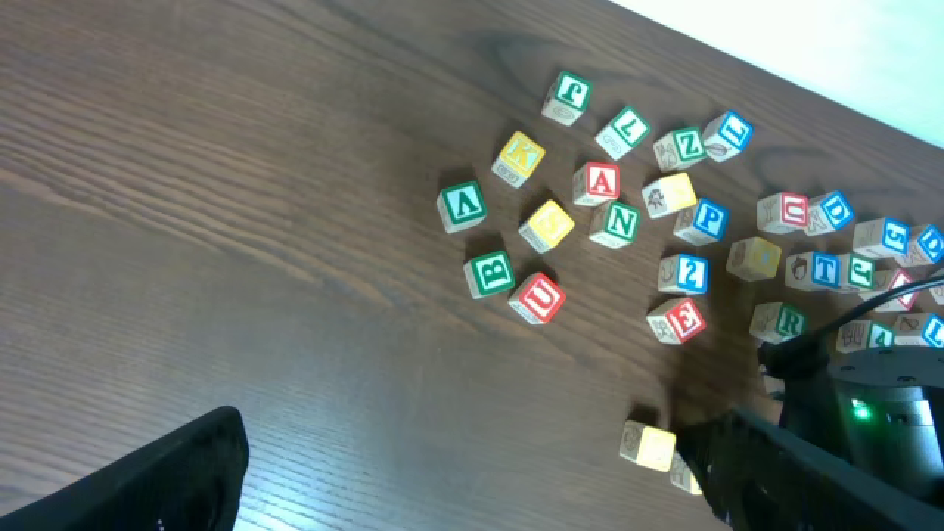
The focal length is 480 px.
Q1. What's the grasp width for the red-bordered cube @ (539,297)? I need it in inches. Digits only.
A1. 1.4

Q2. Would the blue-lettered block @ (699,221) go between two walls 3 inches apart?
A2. Yep.

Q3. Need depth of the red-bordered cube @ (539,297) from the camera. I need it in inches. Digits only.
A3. 15.0

